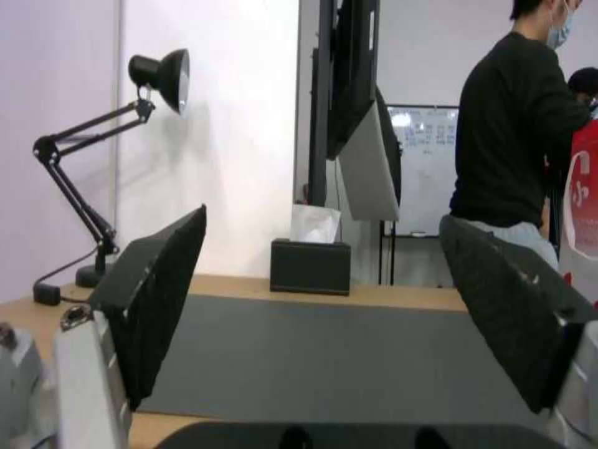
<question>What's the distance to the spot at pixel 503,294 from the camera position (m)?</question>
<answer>Roughly 0.092 m from the viewpoint.</answer>
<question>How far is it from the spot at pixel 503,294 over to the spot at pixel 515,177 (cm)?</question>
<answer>roughly 133.6 cm</answer>
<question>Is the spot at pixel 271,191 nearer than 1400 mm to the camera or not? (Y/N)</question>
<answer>Y</answer>
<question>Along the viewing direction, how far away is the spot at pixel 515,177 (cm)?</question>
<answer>I'd estimate 116.3 cm.</answer>
